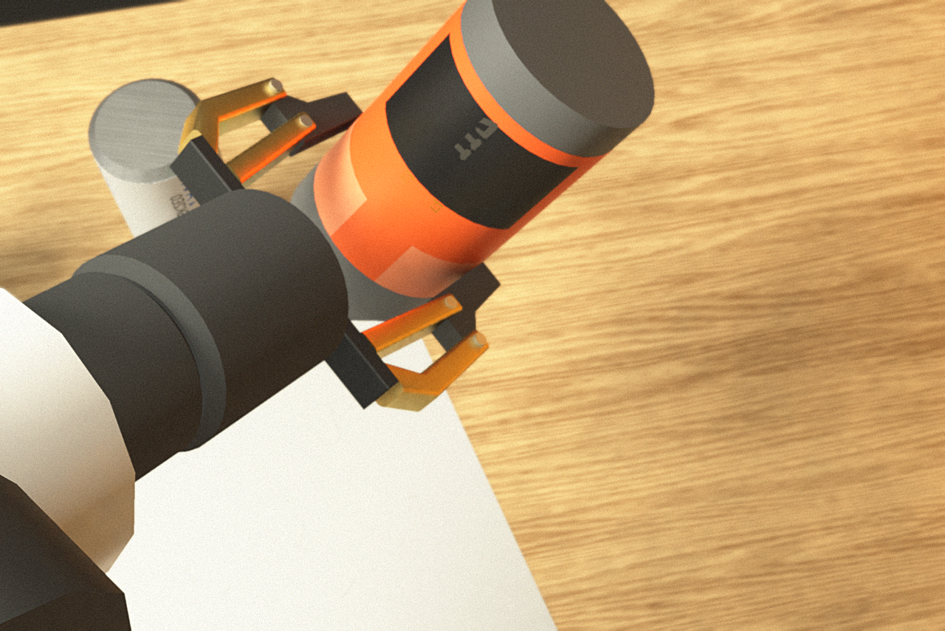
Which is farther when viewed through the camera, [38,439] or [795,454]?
[795,454]

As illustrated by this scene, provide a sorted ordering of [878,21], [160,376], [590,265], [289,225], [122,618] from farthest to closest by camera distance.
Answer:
[878,21]
[590,265]
[289,225]
[160,376]
[122,618]

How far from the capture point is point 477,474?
657mm

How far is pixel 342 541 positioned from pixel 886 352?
29.4cm

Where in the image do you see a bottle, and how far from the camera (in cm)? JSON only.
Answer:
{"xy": [473, 145], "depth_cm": 39.6}

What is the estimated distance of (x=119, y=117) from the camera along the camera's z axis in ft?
1.903

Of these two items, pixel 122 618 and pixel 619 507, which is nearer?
pixel 122 618

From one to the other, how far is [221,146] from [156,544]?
222 mm

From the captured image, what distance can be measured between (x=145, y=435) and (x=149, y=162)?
0.913ft

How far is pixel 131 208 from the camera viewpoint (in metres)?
0.600

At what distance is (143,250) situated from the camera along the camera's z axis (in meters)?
0.340

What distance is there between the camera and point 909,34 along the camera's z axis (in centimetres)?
76.2

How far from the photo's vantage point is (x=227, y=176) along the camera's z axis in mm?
391

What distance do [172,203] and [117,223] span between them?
0.130 meters

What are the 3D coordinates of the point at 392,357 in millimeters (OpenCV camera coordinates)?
(-41, 22, 681)

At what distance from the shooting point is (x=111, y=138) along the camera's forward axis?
1.890 feet

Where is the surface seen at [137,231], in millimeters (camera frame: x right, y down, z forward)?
(-158, -40, 626)

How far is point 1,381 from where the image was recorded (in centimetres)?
27.5
